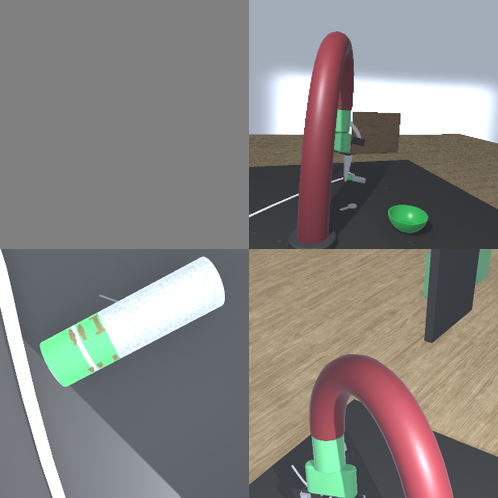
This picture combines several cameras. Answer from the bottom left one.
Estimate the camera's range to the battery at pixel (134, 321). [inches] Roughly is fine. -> 4 inches
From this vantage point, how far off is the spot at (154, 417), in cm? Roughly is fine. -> 13 centimetres
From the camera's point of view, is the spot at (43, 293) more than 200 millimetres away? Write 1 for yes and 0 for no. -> 0
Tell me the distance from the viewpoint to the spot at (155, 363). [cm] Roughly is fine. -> 12 centimetres
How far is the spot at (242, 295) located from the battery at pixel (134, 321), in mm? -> 50 millimetres
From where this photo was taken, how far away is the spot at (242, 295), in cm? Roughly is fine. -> 12 centimetres
